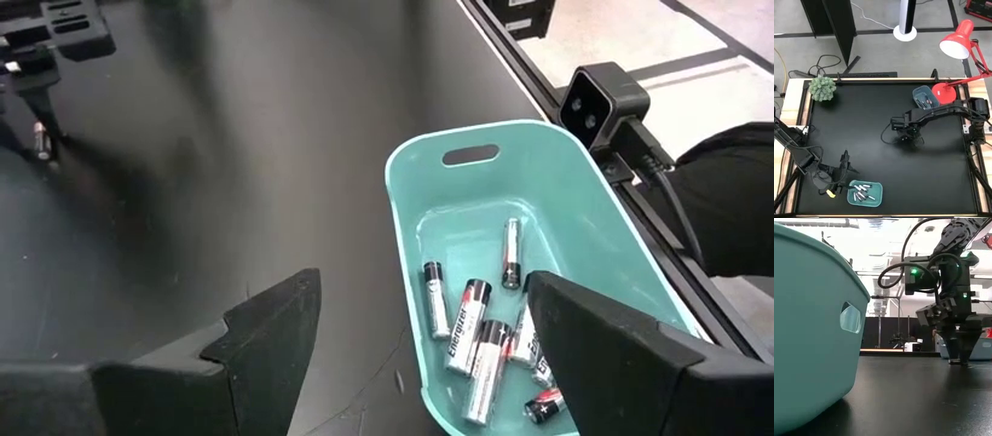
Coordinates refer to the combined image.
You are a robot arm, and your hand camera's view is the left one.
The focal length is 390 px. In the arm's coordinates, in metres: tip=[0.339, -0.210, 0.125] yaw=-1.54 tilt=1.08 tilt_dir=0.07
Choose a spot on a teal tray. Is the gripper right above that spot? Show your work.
Teal tray: at (399, 195)
Going straight down, the gripper lands at: (428, 378)
Error right in the picture ≈ -0.009 m
Error up in the picture ≈ 0.104 m
Picture right, in the arm's axes = (cos(yaw), sin(yaw)) = (cos(-1.54), sin(-1.54)) = (0.031, -1.000)
Picture up, in the arm's axes = (-sin(yaw), cos(yaw)) = (1.000, 0.031)
Move = error right * picture right + error up * picture up = -0.009 * (0.031, -1.000) + 0.104 * (1.000, 0.031) = (0.104, 0.012) m
Goal = tip + move = (0.339, -0.210) + (0.104, 0.012) = (0.443, -0.198) m
Distance to move = sqrt(0.104^2 + 0.012^2) = 0.105 m
Lined up (within 0.02 m)? 0.105 >= 0.02, so no
